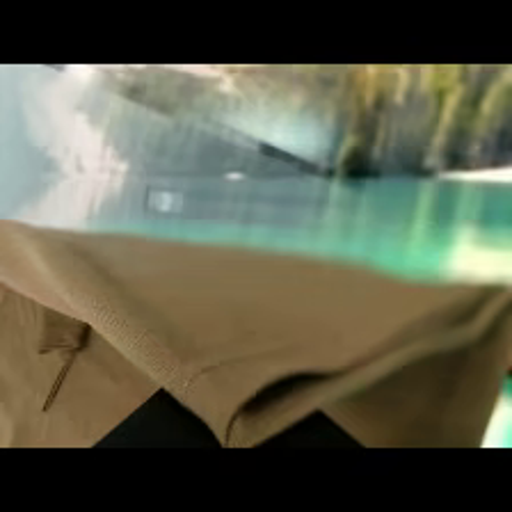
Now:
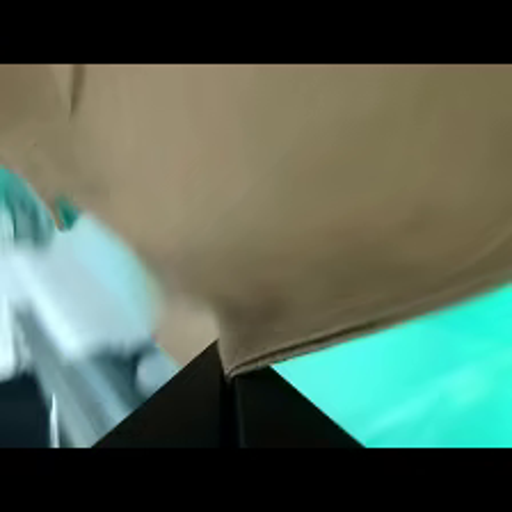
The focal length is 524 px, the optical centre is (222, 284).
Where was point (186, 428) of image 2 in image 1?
on the gripper
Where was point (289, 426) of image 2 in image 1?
on the gripper
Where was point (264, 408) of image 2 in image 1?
on the gripper
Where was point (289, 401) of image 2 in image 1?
on the gripper
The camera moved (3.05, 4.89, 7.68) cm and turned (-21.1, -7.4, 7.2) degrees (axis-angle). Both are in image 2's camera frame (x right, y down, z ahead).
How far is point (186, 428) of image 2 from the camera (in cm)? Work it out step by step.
Same point in image 1: it moves with the camera, so can't triangulate
Depth by eye ≈ 12.8 cm
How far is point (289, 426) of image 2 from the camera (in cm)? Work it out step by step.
Same point in image 1: it moves with the camera, so can't triangulate
Depth by eye ≈ 13.0 cm
